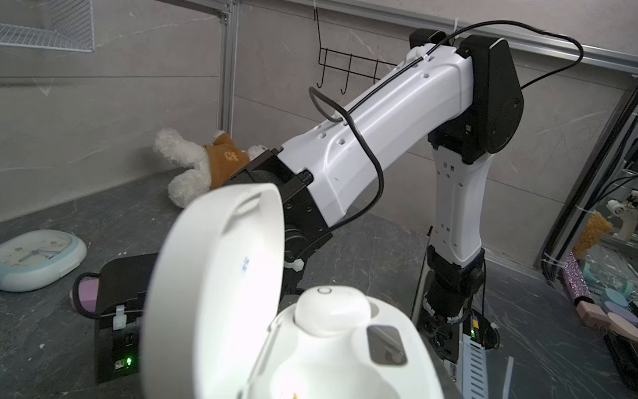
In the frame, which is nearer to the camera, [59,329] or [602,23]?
[59,329]

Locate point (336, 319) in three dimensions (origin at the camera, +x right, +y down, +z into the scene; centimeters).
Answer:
(0.5, 3.1, 8.2)

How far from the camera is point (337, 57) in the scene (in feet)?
2.570

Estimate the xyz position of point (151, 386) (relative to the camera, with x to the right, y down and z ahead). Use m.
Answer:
(-0.029, 0.030, 0.056)

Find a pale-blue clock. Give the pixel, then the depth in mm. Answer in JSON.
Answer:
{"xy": [32, 259], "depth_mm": 474}

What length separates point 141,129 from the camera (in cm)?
77.9

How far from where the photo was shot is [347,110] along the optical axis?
24.9 cm

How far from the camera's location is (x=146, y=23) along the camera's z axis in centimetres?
69.9

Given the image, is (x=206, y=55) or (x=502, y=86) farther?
(x=206, y=55)

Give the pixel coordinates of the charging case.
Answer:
(408, 391)

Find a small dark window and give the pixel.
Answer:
(386, 345)

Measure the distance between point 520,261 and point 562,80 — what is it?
423 mm

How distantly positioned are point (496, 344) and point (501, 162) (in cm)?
40.5

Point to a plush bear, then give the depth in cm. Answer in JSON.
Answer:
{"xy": [194, 164], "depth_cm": 75.1}

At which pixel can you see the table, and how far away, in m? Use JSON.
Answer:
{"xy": [16, 369], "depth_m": 0.377}

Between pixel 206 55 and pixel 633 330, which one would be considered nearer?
pixel 633 330

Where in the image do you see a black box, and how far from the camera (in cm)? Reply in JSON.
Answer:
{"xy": [116, 336], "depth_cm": 19.3}

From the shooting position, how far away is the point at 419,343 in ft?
0.251

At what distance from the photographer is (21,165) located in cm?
59.8

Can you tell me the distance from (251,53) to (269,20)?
0.110 metres

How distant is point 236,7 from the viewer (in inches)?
34.10

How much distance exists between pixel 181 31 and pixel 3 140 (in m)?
0.424

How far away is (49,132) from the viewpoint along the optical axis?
618 millimetres
